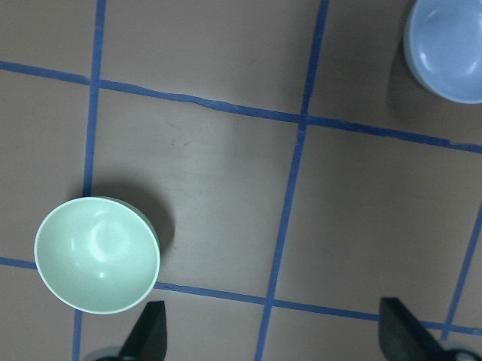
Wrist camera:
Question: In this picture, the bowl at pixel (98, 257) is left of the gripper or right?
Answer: left

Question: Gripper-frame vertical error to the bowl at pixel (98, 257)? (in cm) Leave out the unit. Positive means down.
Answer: 6.6

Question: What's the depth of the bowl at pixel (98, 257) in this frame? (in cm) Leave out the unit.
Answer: 43.1

